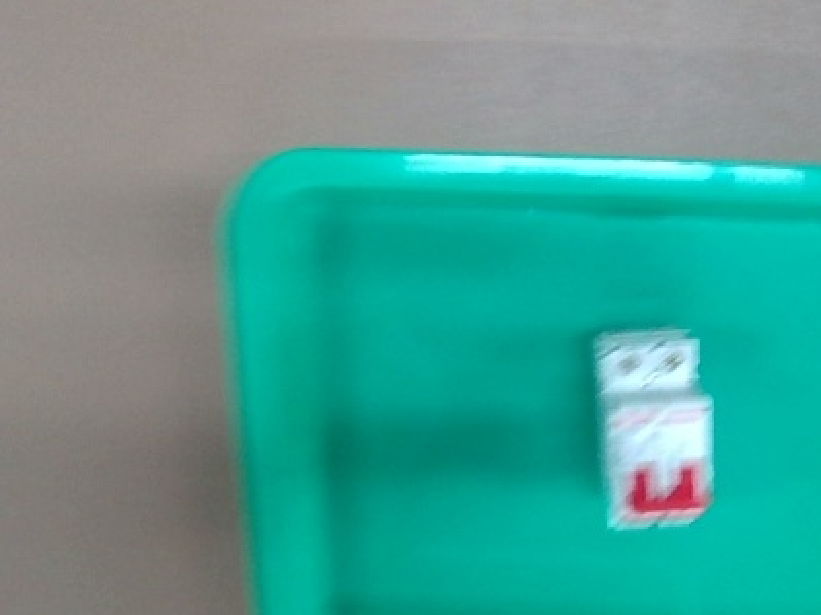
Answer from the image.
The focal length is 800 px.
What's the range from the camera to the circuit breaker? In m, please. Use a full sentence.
The circuit breaker is at a depth of 0.301 m.

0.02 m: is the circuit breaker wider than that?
Yes

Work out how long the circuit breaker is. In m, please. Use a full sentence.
At full length, the circuit breaker measures close to 0.077 m.

